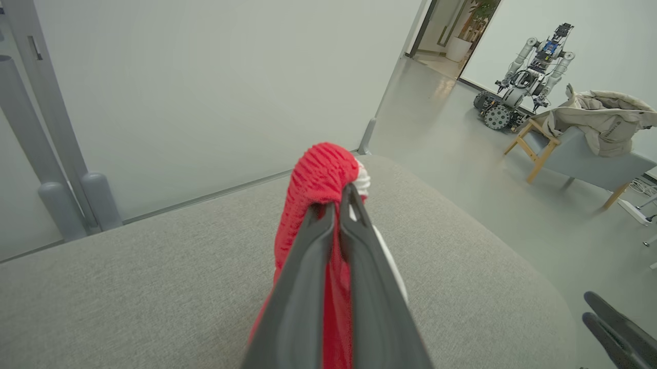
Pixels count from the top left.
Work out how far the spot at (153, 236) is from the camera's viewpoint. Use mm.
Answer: It's roughly 300 millimeters from the lens.
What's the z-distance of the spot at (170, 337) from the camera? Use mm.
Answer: Approximately 218 millimeters.
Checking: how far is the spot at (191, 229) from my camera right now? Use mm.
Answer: Its depth is about 321 millimeters.
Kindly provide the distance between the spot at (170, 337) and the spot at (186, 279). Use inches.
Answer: It's about 2.3 inches.
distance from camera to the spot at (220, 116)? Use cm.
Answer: Around 60.4 centimeters.
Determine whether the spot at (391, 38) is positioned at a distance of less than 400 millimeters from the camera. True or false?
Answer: false
